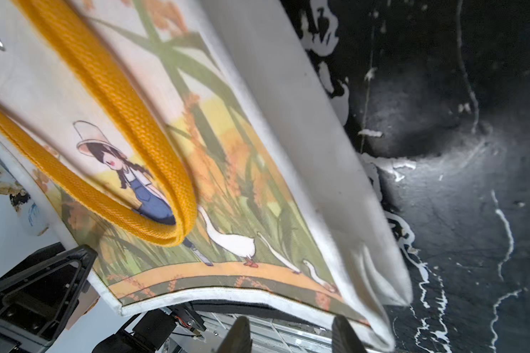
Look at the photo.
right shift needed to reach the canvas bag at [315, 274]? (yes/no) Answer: yes
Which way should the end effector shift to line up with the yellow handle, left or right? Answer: left
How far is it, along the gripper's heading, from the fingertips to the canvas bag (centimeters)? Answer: 4.4
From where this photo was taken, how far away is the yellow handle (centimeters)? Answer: 8.8
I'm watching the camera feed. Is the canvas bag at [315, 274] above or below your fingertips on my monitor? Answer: above
